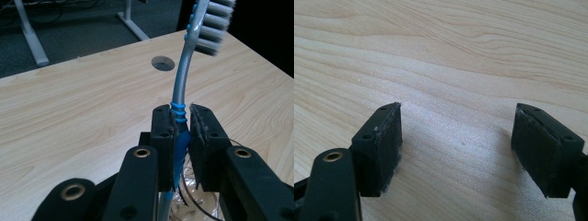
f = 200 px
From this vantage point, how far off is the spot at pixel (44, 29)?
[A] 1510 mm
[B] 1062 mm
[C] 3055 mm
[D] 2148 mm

[A] 1510 mm

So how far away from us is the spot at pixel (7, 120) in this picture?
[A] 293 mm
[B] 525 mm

[A] 293 mm

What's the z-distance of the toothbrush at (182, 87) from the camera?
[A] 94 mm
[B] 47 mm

[A] 94 mm

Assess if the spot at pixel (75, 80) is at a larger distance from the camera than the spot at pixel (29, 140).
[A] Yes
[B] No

[A] Yes

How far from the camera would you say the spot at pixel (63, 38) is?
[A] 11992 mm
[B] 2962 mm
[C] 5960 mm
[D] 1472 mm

[D] 1472 mm

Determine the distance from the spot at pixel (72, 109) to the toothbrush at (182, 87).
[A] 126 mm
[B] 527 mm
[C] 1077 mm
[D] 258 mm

[D] 258 mm

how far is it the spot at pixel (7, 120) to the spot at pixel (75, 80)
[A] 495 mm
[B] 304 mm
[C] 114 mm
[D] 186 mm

[C] 114 mm

